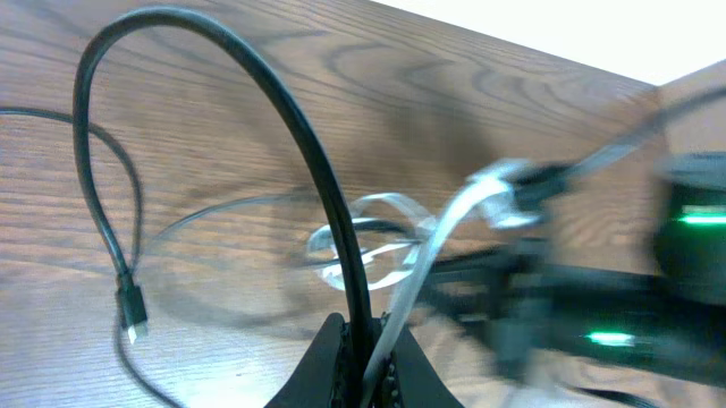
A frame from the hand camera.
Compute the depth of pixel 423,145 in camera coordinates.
The depth is 49.9 centimeters.

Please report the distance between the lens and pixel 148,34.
That's 36.5 centimeters.

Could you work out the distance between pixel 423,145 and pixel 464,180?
Estimated: 8.0 centimeters.

